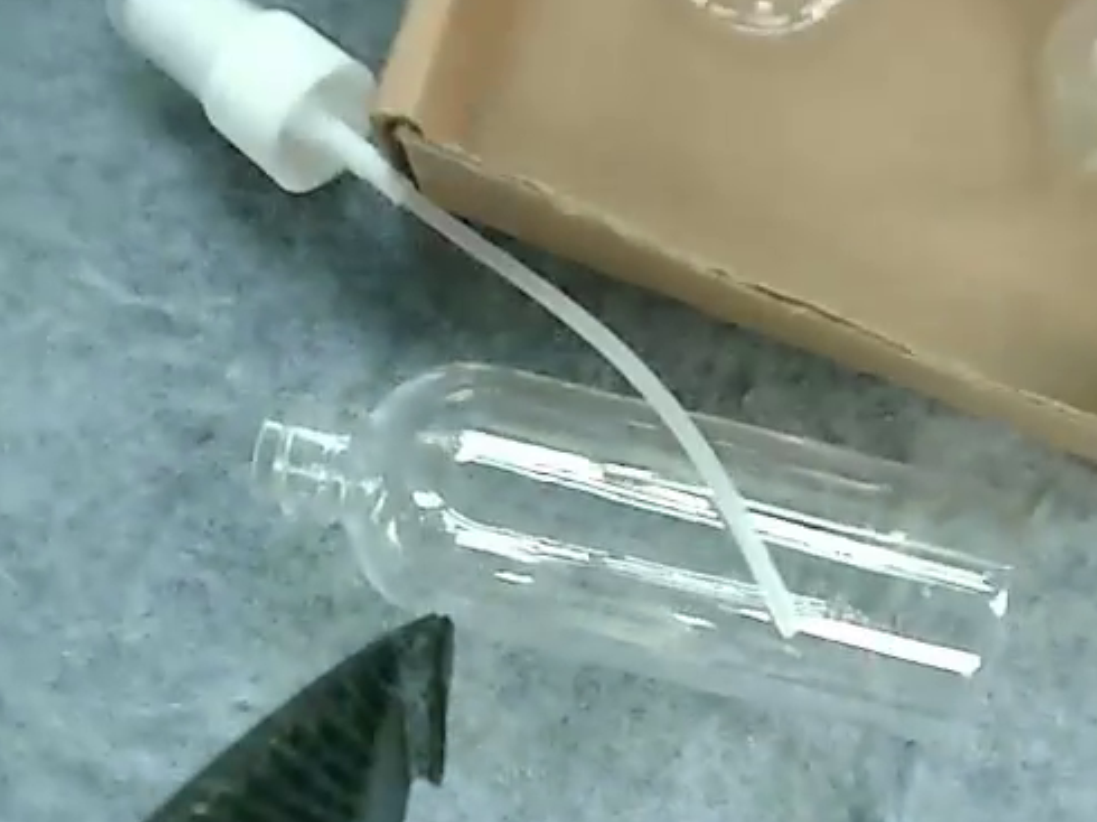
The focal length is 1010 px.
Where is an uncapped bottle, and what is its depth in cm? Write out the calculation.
Pixel: (652, 540)
Endpoints: (257, 444), (1001, 624)
Size in pixels = √((1001 - 257)² + (624 - 444)²) = 765 px
Real size ≈ 13.5 cm
Distance from the camera = focal length × real size / size in pixels = 1010 × 13.5 / 765 = 17.8 cm
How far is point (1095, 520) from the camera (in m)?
0.178
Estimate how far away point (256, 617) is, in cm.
17.7
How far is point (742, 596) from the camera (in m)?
0.178
